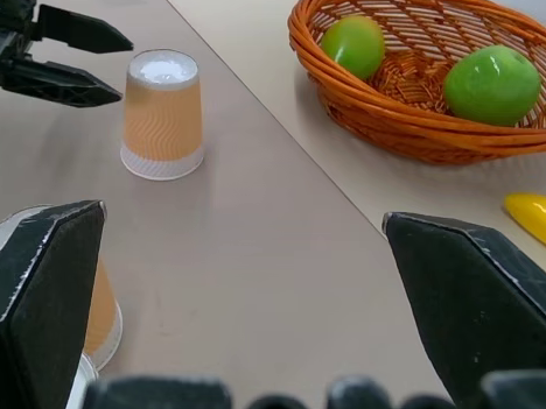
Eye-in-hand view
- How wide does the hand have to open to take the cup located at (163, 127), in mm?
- roughly 59 mm
